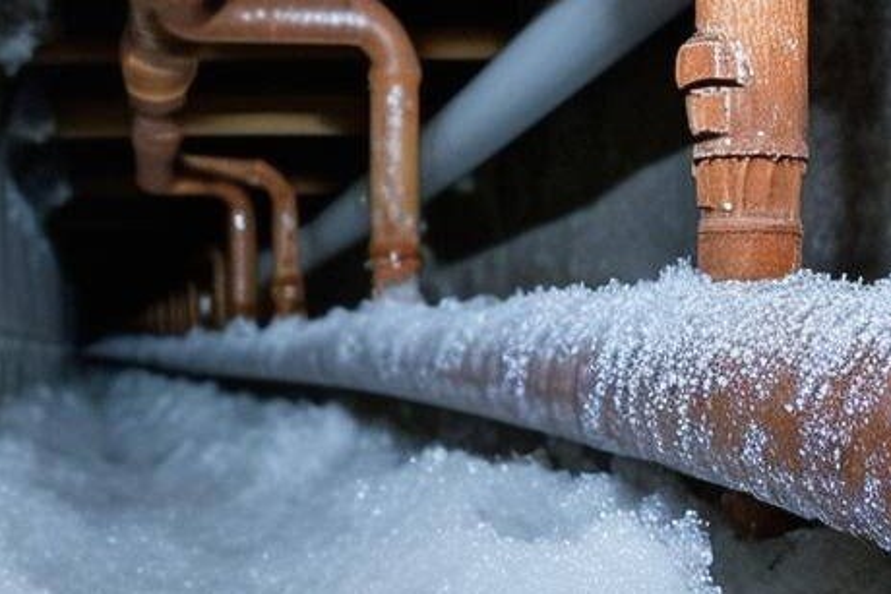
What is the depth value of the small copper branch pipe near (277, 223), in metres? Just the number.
2.73

